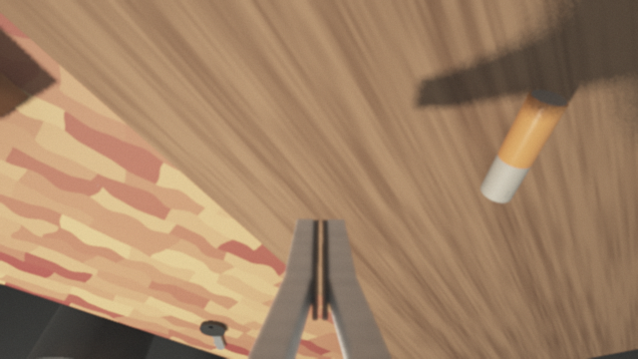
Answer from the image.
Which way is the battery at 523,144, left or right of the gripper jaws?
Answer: Right
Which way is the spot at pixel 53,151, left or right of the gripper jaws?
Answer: Left
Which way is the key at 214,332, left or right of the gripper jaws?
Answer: Left
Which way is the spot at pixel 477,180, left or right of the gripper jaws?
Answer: Right
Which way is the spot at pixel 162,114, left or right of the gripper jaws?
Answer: Left
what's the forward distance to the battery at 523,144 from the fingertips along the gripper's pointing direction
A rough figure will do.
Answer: 2 in
